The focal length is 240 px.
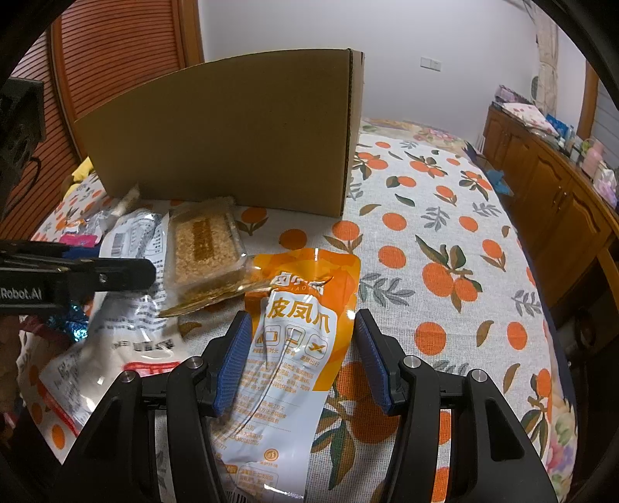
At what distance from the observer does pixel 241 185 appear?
0.18 m

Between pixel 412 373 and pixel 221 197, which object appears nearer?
pixel 412 373

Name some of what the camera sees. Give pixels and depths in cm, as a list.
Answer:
- orange-print cloth [445, 252]: 15.5 cm

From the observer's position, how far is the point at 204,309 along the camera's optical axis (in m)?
0.13

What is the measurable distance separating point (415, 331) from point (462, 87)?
7.203 feet

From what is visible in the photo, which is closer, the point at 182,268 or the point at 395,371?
the point at 395,371

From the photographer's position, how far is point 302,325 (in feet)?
0.35

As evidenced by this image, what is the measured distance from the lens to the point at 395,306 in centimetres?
13.0

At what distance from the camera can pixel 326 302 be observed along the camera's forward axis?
0.382 ft

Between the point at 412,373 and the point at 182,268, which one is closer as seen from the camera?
the point at 412,373

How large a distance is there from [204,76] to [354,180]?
16.3 cm

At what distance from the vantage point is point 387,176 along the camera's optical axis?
0.23 m

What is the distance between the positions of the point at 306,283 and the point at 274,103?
107mm

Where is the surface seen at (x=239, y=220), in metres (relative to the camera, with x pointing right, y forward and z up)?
(-0.051, 0.185, 0.029)

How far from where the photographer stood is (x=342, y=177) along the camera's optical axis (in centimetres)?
15.3

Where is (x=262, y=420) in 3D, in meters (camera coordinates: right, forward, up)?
(-0.018, 0.083, -0.069)

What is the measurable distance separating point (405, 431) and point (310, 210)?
0.525 ft

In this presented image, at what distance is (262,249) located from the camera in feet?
0.54
